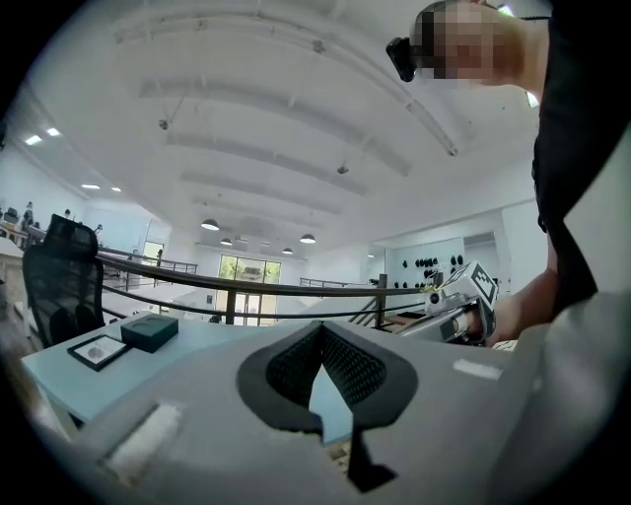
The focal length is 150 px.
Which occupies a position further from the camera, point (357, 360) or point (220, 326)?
point (220, 326)

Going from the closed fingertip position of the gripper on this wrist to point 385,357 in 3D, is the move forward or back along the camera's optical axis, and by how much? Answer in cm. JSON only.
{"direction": "back", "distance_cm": 5.0}

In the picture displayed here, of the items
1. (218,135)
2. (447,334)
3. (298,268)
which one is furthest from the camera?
(298,268)

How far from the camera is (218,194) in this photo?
4269mm

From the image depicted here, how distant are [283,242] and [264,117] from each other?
5213mm

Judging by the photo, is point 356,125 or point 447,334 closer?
point 447,334

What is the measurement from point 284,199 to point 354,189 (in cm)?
221.9

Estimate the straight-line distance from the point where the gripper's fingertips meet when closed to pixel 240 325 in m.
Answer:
0.951

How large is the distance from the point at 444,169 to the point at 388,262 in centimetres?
369.6

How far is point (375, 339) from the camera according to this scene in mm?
77

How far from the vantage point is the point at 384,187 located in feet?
12.806

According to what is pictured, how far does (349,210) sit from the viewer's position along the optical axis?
16.947 feet

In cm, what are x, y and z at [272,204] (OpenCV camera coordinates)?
(-158.6, -158.9, 497.1)

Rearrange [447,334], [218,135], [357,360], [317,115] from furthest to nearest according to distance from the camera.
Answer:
[218,135] > [317,115] > [447,334] > [357,360]

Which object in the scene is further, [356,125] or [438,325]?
[356,125]

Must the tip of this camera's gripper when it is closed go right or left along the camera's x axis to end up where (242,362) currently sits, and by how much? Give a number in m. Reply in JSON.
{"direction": "left", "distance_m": 0.045}

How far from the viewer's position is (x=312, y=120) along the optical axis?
2.093 meters

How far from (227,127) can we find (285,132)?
1263 mm

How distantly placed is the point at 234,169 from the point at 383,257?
5.784 m

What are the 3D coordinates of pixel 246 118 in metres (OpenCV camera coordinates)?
(-1.373, -2.544, 2.160)

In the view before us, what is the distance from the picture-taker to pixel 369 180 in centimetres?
370.8

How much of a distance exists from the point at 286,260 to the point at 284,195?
10.725 feet

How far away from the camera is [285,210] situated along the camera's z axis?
530.2 centimetres

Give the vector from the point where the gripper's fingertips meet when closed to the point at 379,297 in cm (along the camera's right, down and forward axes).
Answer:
(66.7, 47.1, 142.1)

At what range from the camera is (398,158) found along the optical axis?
108.65 inches

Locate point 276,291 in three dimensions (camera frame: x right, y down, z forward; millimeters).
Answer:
(-304, 307, 1051)

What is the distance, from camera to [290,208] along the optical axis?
5198 millimetres
